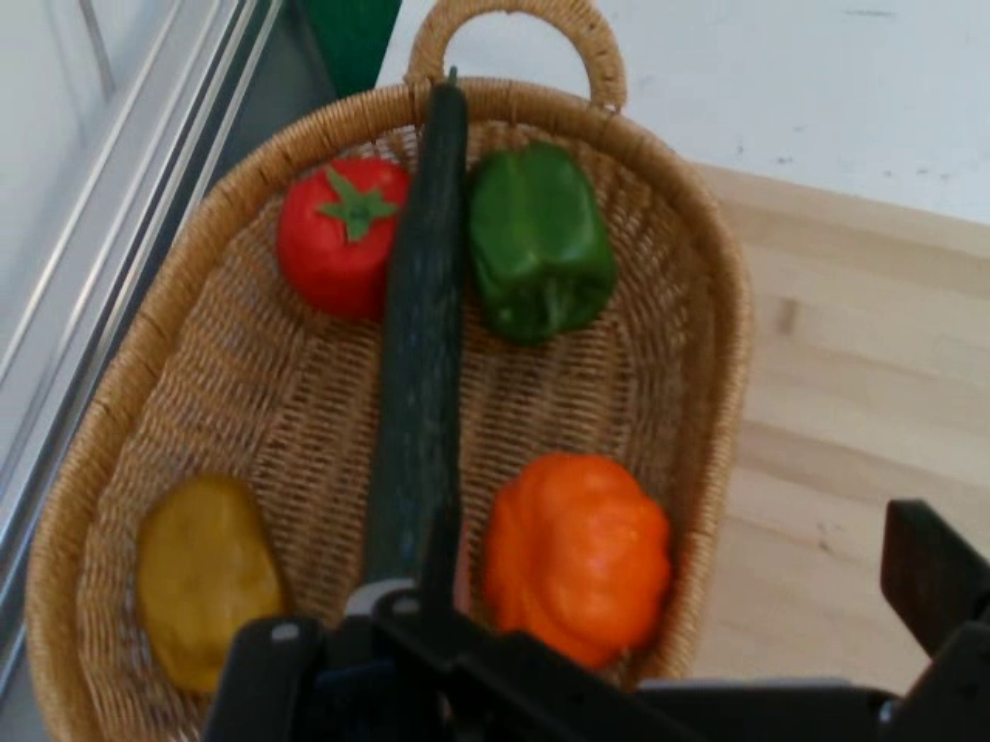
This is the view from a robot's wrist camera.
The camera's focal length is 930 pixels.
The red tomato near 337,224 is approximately 5 cm in width.
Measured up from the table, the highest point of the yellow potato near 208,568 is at 7 cm.
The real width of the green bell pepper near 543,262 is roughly 6 cm.
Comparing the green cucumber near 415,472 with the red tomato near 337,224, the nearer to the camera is the green cucumber.
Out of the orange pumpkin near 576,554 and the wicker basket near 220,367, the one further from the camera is the wicker basket.
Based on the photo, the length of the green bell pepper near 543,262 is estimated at 9 cm.
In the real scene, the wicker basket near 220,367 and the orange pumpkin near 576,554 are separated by 21 cm, point to point.
